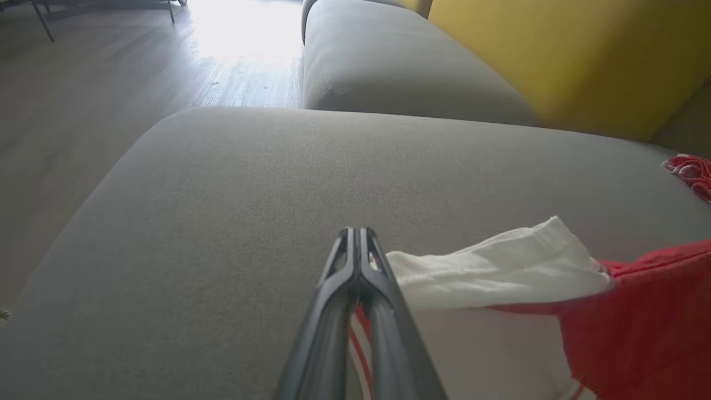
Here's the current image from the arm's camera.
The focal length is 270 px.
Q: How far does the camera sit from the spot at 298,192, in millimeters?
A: about 267 millimeters
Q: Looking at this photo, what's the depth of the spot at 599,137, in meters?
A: about 0.477 meters
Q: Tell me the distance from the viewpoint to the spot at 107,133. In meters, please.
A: about 0.869 meters
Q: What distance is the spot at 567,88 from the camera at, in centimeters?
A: about 61.9 centimeters
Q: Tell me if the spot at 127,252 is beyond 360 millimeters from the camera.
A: no
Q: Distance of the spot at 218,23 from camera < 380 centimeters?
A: yes
